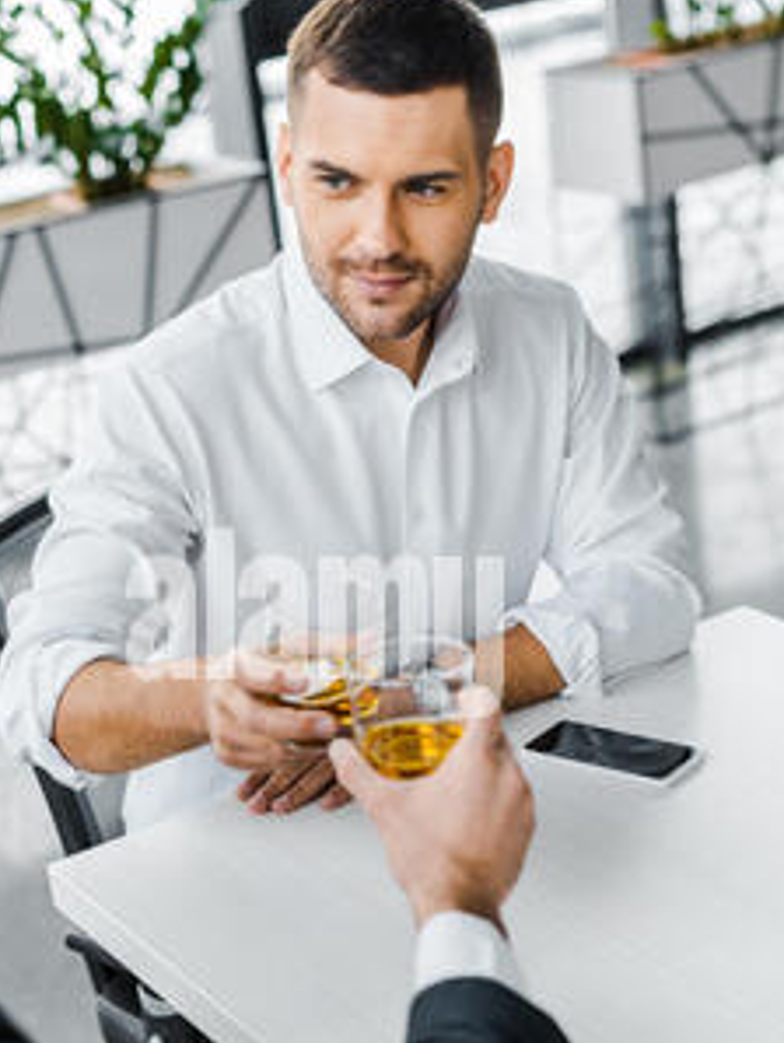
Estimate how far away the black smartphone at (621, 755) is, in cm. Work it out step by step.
Opposite edges: (537, 735), (690, 767)
Real size across the line of sight: about 12.8 cm
Size in pixels = sqrt((690 - 537)^2 + (767 - 735)^2) = 156 px
Focal length: about 1830 px
Depth = focal length * real size / size in pixels = 1830 * 12.8 / 156 = 150.2 cm
